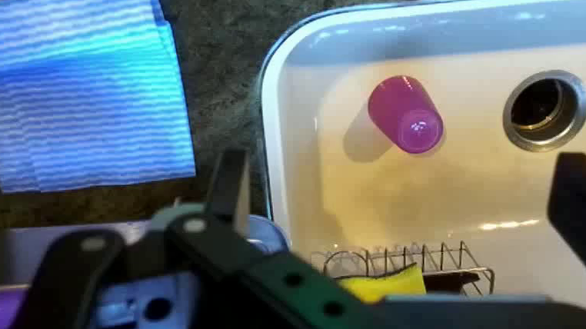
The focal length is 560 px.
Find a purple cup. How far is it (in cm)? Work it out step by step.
Pixel: (406, 114)
Edge pixels: (382, 131), (430, 99)
Apparent size = sqrt((430 - 382)**2 + (131 - 99)**2) = 58 px
Real size ~ 6.7 cm
Depth = focal length * real size / apparent size = 560 * 6.7 / 58 = 64.7 cm
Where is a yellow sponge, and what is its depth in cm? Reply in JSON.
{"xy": [383, 285], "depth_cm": 59.8}
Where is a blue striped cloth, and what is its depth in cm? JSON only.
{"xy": [78, 88], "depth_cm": 42.6}
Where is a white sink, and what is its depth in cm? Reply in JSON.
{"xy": [275, 125], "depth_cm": 46.4}
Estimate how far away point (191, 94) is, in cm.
44.6
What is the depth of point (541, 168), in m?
0.745
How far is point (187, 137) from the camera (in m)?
0.453
